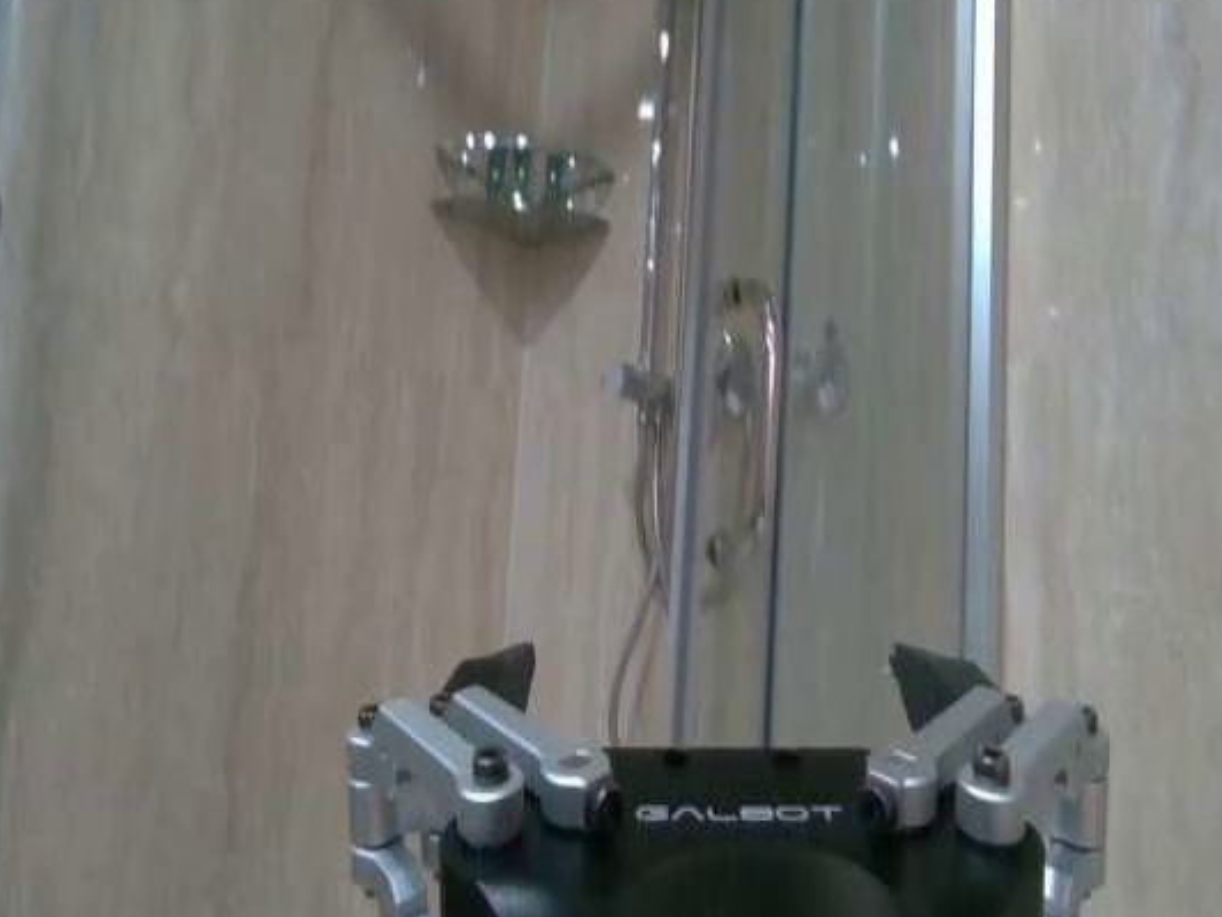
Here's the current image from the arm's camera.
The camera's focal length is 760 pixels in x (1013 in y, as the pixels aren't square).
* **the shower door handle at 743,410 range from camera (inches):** 21.4
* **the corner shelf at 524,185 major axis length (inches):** 11.6
